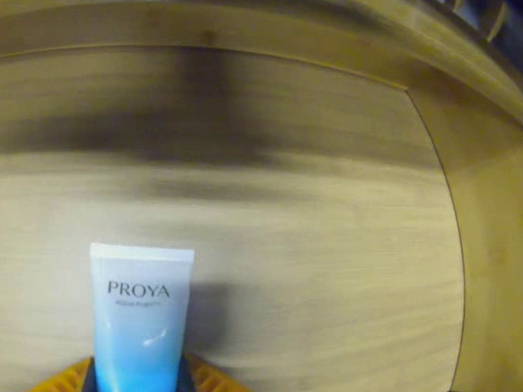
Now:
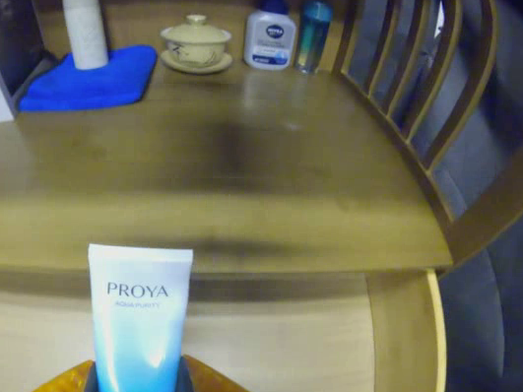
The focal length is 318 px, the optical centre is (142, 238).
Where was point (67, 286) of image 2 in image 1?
out of view
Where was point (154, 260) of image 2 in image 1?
moved
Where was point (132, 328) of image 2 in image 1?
moved
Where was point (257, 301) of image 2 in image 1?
[315, 163]
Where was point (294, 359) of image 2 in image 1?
[379, 266]
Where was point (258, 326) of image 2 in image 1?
[324, 204]
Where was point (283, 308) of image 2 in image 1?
[353, 178]
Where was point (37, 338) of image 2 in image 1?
out of view
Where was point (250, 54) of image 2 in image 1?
out of view
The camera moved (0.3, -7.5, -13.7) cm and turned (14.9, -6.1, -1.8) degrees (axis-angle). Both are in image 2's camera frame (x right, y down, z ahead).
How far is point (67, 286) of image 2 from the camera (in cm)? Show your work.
In image 1: out of view, so can't triangulate
Estimated depth ≈ 31.4 cm
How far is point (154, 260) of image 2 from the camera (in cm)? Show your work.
In image 1: it moved, so can't triangulate
Estimated depth ≈ 11.8 cm
